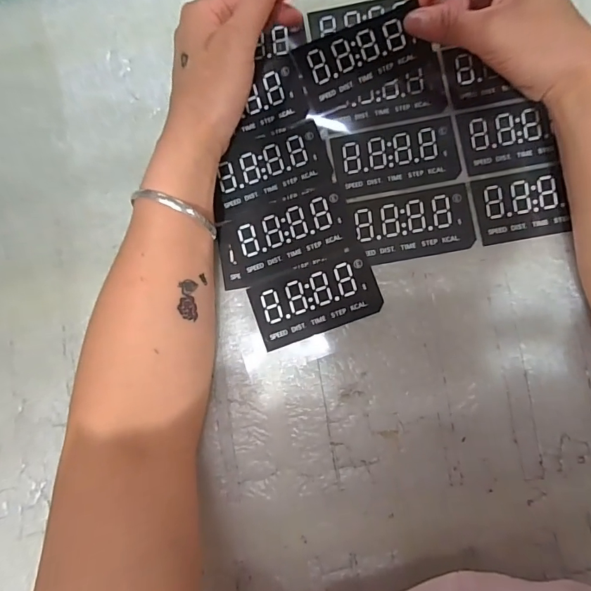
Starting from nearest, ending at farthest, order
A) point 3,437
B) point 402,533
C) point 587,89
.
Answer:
point 587,89 < point 402,533 < point 3,437

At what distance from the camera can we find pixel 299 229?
313mm

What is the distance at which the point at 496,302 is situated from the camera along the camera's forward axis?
0.29 m

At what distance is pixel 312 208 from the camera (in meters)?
0.31

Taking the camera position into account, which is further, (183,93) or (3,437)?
(3,437)

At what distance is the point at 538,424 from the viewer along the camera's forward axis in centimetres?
28.3

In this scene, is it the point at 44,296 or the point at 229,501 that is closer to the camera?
the point at 229,501

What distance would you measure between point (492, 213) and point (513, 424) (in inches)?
5.95

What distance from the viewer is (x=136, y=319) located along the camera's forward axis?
254 millimetres

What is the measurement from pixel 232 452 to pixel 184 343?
0.09 metres

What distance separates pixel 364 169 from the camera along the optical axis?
1.028 feet

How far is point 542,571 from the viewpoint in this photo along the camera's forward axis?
26.7cm

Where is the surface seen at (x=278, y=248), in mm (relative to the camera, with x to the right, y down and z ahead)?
(-12, -35, 313)

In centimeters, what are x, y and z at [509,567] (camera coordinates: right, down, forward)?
(14.2, 18.1, 27.0)

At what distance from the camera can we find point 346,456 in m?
0.29

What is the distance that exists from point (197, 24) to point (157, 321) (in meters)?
0.18

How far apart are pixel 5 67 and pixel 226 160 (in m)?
0.20

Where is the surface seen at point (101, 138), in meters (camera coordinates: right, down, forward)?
(-0.153, -0.125, 0.342)

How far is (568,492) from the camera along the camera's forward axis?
0.900ft

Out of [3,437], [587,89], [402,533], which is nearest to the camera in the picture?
[587,89]

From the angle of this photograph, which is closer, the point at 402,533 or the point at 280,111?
the point at 402,533

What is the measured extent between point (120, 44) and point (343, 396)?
1.081 feet

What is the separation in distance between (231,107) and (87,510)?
9.72 inches
